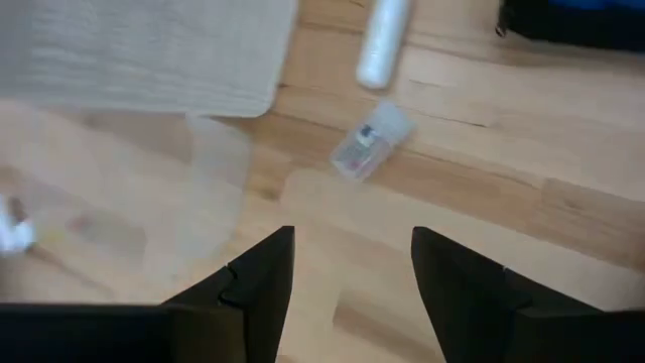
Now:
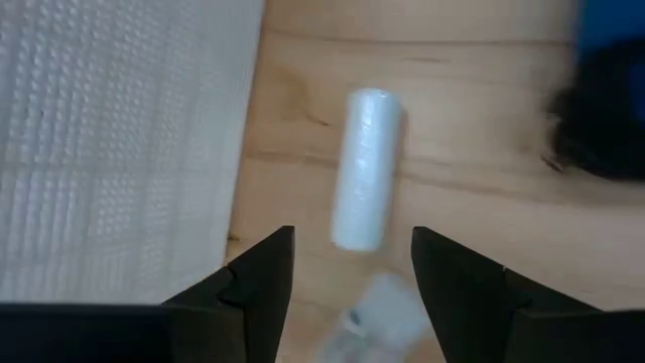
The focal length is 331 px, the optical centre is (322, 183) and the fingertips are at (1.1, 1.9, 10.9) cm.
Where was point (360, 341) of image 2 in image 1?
[366, 145]
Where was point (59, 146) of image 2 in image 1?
out of view
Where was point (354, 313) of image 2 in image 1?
[363, 128]
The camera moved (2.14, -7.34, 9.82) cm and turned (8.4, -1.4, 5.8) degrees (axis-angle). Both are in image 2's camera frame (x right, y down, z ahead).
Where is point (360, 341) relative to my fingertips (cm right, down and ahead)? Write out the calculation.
Match in image 1: (366, 145)
Lens distortion: small
Without the rotation = (366, 145) rotated by (-8.4, 1.4, -5.8) degrees = (372, 189)
Parallax in y = 189 - 341 = -152 px
Pixels from centre = 189 - 183 = 6 px
Depth = (focal length · move down - pixels from centre · move ahead) / parallax = (331 · (-7.34) - 6 · 9.82) / (-152) = (-2429.54 - 58.92) / (-152) = -2488.46 / (-152) = 16.4 cm
Right of the camera = (x - centre x) · depth / focal length = (360 - 322) · 16.4 / 331 = 1.9 cm
Down from the camera = (y - centre y) · depth / focal length = (341 - 183) · 16.4 / 331 = 7.8 cm
From the fingertips = (right, down, depth) - fingertips = (1.9, 7.8, 16.4) - (1.1, 1.9, 10.9) = (0.8, 5.9, 5.5) cm
Is that point where the fingertips would close? no
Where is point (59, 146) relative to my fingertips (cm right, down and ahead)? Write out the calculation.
Match in image 1: out of view, so can't triangulate
Depth by eye ≈ 10.4 cm
Right of the camera = (x - centre x) · depth / focal length = (59 - 322) · 10.4 / 331 = -8.3 cm
Down from the camera = (y - centre y) · depth / focal length = (146 - 183) · 10.4 / 331 = -1.2 cm
From the fingertips = (right, down, depth) - fingertips = (-8.3, -1.2, 10.4) - (1.1, 1.9, 10.9) = (-9.4, -3.1, -0.5) cm
Is that point where the fingertips would close? no
